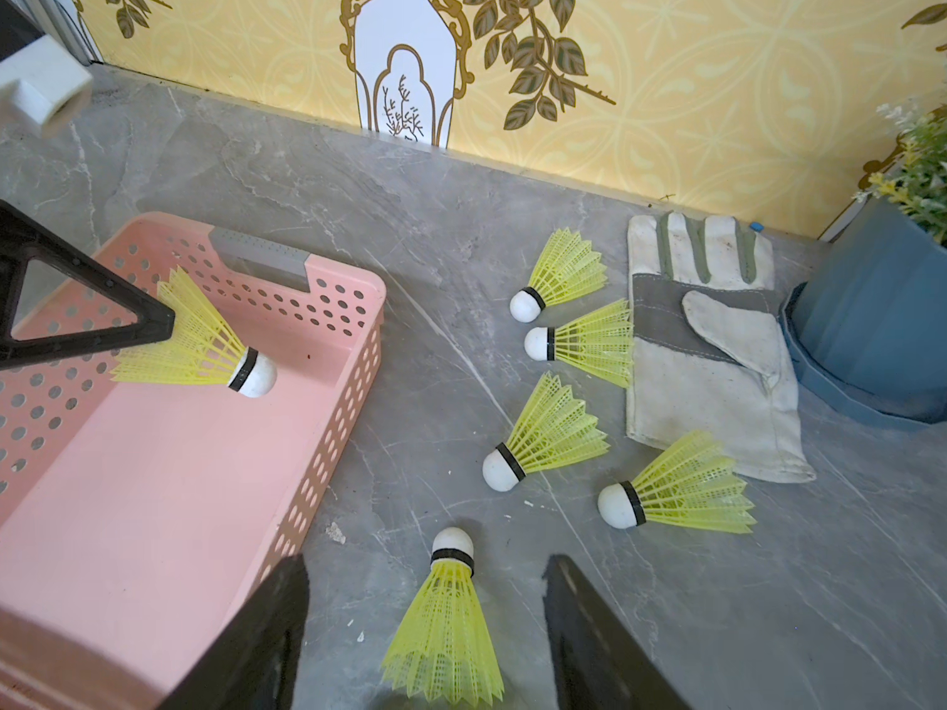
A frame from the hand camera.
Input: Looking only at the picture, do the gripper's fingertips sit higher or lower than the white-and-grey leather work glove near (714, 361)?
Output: lower
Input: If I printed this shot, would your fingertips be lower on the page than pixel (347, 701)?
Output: no
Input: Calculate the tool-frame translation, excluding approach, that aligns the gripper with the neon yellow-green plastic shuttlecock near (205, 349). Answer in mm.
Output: left: 124 millimeters and down: 26 millimeters
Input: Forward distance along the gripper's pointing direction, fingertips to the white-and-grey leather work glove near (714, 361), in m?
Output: 0.253 meters
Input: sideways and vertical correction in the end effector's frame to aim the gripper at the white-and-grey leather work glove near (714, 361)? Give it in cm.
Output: right: 25.0 centimeters and down: 9.0 centimeters
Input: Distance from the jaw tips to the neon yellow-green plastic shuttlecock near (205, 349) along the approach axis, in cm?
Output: 15.1 centimeters
